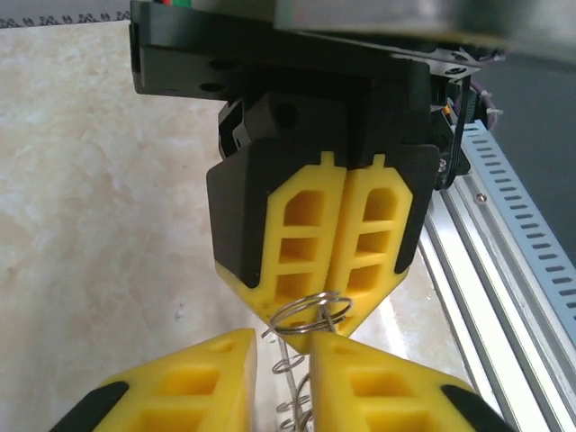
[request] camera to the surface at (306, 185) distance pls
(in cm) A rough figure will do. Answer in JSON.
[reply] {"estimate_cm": 9}
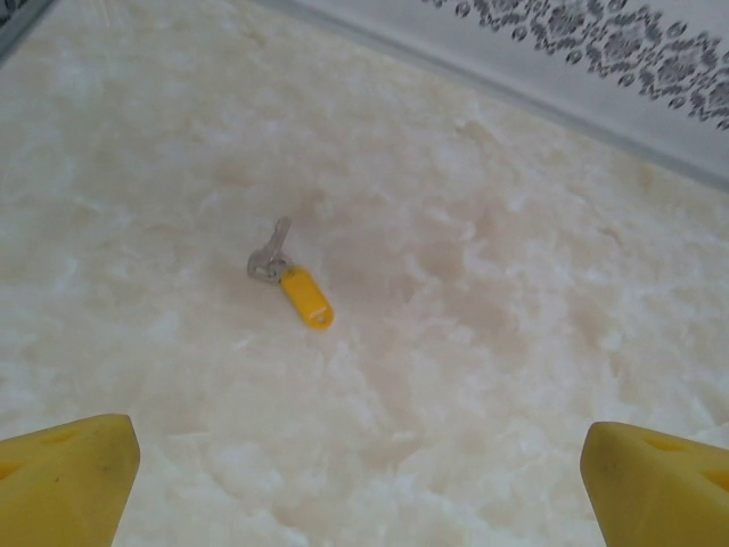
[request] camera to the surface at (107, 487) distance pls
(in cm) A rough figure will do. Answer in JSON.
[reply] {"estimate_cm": 9}
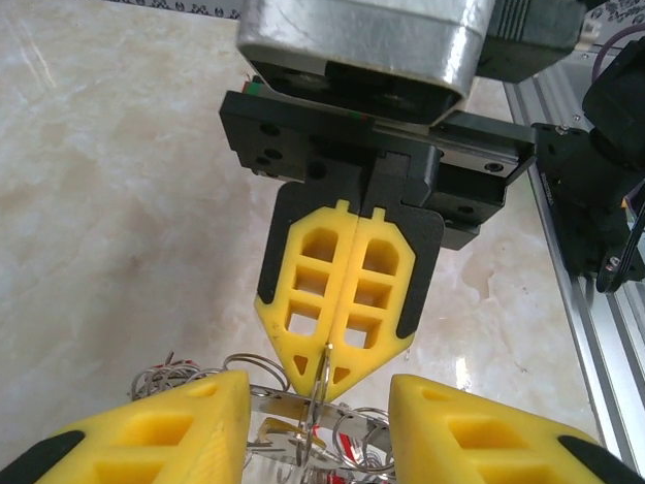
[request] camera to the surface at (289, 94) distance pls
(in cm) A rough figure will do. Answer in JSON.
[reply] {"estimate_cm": 11}
